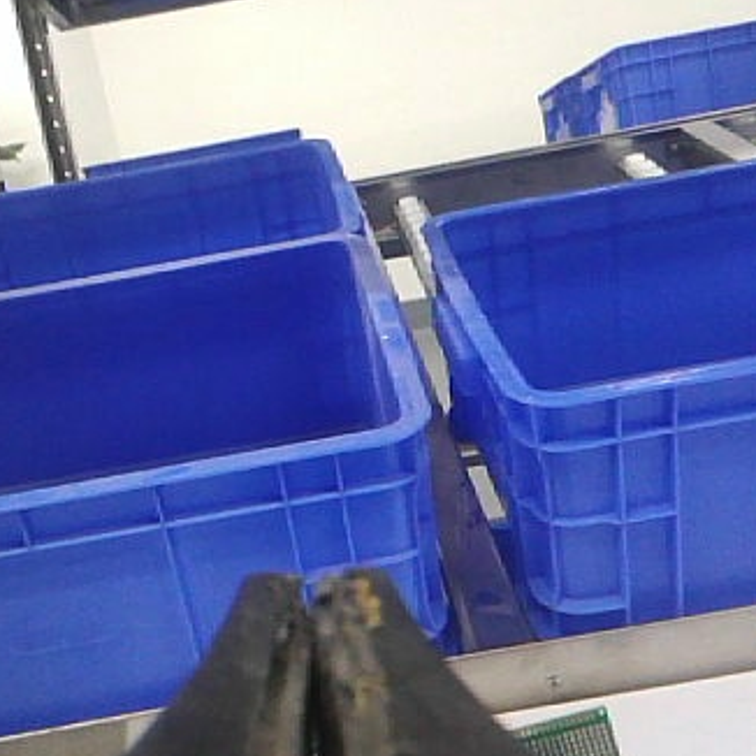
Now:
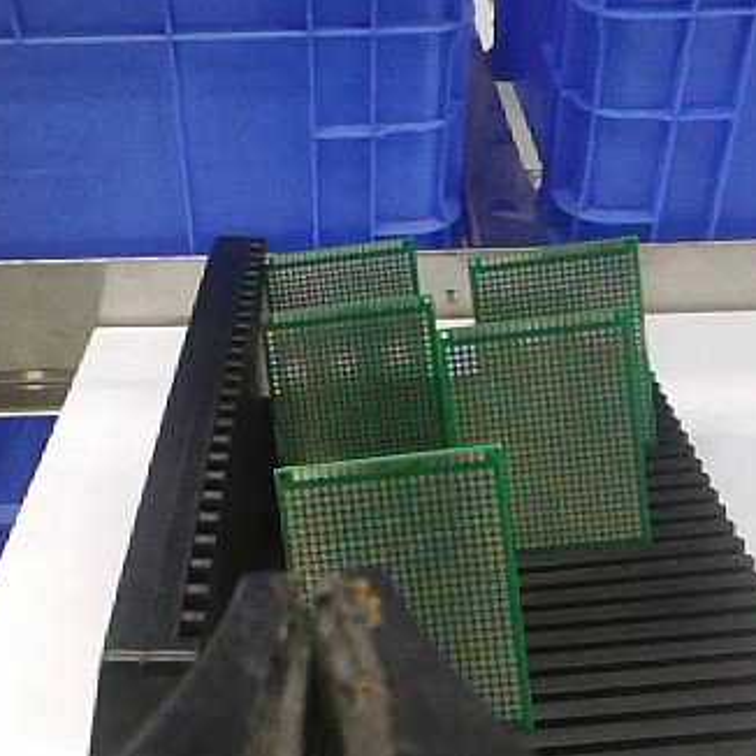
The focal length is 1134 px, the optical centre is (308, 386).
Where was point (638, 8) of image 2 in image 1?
[570, 439]
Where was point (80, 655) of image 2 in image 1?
out of view
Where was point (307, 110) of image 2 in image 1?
[293, 560]
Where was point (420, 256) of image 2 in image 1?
hidden
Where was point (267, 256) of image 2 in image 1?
hidden
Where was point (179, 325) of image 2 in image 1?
out of view
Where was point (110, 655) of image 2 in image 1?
out of view
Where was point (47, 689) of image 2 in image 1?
out of view
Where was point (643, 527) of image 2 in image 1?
out of view
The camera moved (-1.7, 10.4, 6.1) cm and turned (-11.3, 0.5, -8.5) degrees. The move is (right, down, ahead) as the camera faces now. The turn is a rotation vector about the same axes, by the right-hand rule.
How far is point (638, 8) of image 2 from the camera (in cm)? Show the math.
In image 1: (570, 439)
Lens distortion: small
With the camera's turn undone = (570, 439) rotated by (11.3, -0.5, 8.5) degrees = (567, 253)
Parallax in y = 253 - 8 = 245 px
Pixels from centre = 253 - 386 = -133 px
Depth = (focal length * move down - pixels from centre * move ahead) / parallax = (1134 * 10.4 - (-133) * 6.1) / 245 = (11793.6 - (-811.3)) / 245 = 12604.9 / 245 = 51.4 cm
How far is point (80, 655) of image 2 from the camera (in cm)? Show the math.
In image 1: out of view, so can't triangulate
Depth by eye ≈ 37.9 cm
